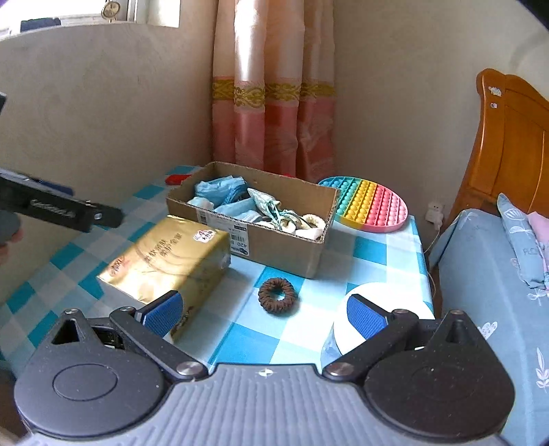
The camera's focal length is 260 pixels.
- What is the distance between the camera and the rainbow pop-it toy at (370, 206)? (Unit: centimetres)
- 47.0 cm
- Would you mind estimating how wide the brown hair scrunchie at (277, 294) is? (Unit: centimetres)
- 4.7 cm
- depth check: the white-lidded jar at (343, 329) vs the brown hair scrunchie at (277, 294), which is farther
- the brown hair scrunchie
- From the camera's point of view, which is nearer: the curtain at (271, 113) or the gold tissue pack at (168, 257)?
- the gold tissue pack
- How far away from the viewer does the cardboard box at (274, 240) sit? (Unit: centimetres)
- 30.7 cm
